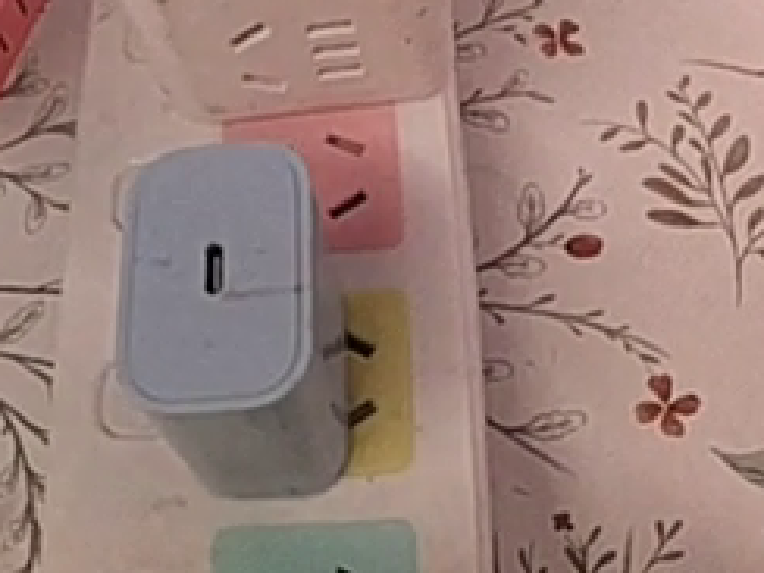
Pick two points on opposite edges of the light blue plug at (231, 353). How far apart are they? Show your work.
Actual span ≈ 5.5 cm
Endpoints: (226, 145), (235, 495)
Span in the image = √((235 - 226)² + (495 - 145)²) = 350 px
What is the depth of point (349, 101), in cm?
19.5
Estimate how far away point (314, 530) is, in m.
0.175
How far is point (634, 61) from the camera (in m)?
0.225
